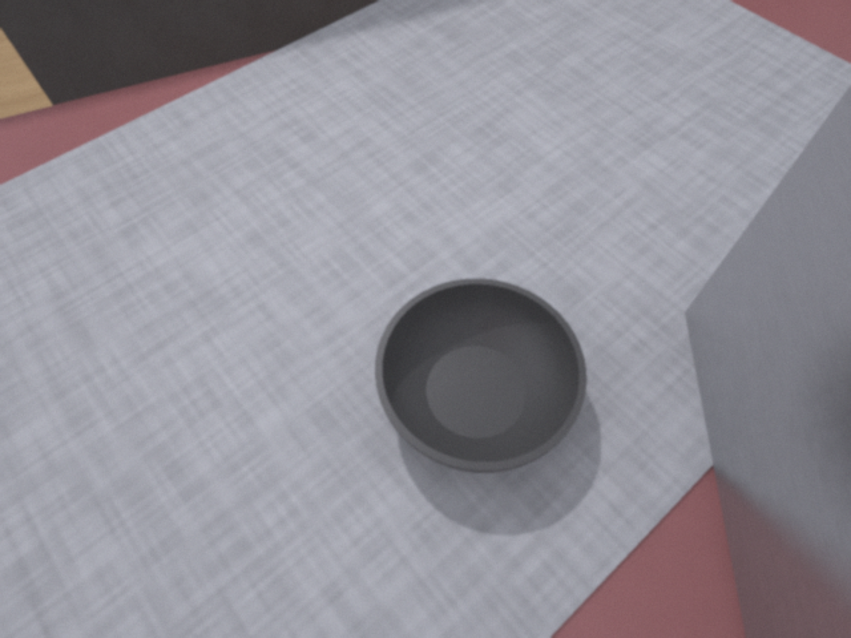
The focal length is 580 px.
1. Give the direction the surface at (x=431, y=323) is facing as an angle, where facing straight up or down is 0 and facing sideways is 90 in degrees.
50
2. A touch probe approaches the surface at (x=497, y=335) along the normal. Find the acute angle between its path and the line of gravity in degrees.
36
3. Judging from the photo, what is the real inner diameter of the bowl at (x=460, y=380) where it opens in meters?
0.088
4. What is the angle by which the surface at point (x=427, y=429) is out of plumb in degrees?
51
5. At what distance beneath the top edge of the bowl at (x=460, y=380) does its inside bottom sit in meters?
0.028
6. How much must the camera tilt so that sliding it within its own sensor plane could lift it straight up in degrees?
60
